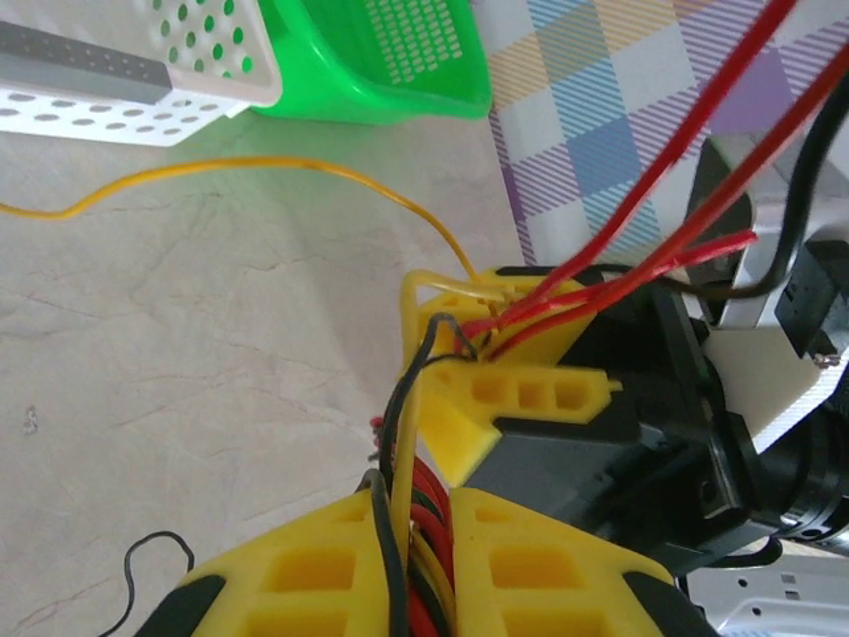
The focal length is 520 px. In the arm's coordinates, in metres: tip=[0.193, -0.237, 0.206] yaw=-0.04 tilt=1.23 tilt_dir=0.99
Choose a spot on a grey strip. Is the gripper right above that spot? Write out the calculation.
Grey strip: at (40, 59)
Going straight down, the gripper lands at: (421, 517)
Gap right in the picture ≈ -0.062 m
Gap up in the picture ≈ 0.137 m
Picture right, in the arm's axes = (cos(yaw), sin(yaw)) = (cos(-0.04), sin(-0.04)) = (0.999, -0.040)
Picture up, in the arm's axes = (-sin(yaw), cos(yaw)) = (0.040, 0.999)
Move = gap right × picture right + gap up × picture up = -0.062 × (0.999, -0.040) + 0.137 × (0.040, 0.999) = (-0.056, 0.139) m
Goal = tip + move = (0.193, -0.237) + (-0.056, 0.139) = (0.137, -0.098) m
Length of the move = √((-0.056)² + 0.139²) = 0.150 m
Lined up (within 0.02 m)? 0.150 ≥ 0.02, so no
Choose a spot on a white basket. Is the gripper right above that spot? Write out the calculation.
White basket: at (214, 47)
Going straight down, the gripper lands at: (421, 517)
Gap right in the picture ≈ -0.001 m
Gap up in the picture ≈ 0.235 m
Picture right, in the arm's axes = (cos(yaw), sin(yaw)) = (cos(-0.04), sin(-0.04)) = (0.999, -0.040)
Picture up, in the arm's axes = (-sin(yaw), cos(yaw)) = (0.040, 0.999)
Move = gap right × picture right + gap up × picture up = -0.001 × (0.999, -0.040) + 0.235 × (0.040, 0.999) = (0.008, 0.235) m
Goal = tip + move = (0.193, -0.237) + (0.008, 0.235) = (0.201, -0.002) m
Length of the move = √(0.008² + 0.235²) = 0.235 m
Lined up (within 0.02 m)? 0.235 ≥ 0.02, so no
